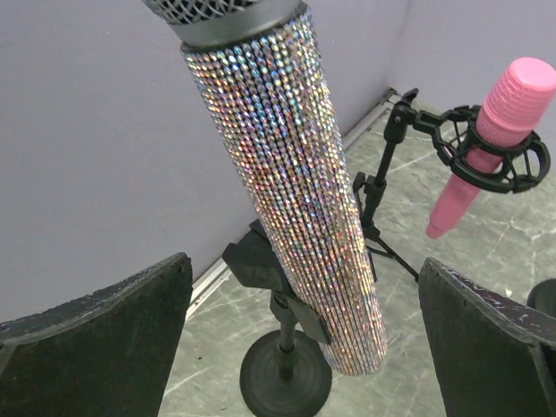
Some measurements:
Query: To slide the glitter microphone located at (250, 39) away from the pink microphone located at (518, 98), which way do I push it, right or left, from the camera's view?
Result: Left.
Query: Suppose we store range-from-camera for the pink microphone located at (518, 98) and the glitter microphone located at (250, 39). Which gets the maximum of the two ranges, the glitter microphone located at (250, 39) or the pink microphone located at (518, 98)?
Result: The pink microphone.
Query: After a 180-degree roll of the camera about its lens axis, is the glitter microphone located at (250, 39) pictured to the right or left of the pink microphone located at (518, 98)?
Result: Right.
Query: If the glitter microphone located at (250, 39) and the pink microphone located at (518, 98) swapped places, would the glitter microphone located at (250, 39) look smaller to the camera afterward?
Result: Yes.
